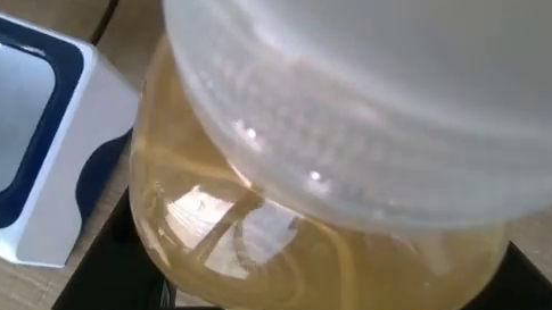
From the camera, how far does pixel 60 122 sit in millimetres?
176

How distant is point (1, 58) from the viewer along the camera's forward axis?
0.174m

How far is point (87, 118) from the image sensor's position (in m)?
0.190

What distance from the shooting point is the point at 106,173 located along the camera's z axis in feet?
0.730

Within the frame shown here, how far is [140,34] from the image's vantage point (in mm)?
260

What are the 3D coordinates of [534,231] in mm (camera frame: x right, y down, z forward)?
(156, 46, 237)

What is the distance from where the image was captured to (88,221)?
0.219 m

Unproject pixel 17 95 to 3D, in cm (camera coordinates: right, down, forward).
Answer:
(-12.7, -2.9, 17.1)

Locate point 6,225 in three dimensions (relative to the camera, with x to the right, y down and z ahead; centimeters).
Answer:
(-12.5, 3.3, 16.2)

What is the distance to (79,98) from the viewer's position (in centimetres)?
18.1

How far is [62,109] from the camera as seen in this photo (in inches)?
6.93

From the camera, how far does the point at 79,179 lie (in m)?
0.199
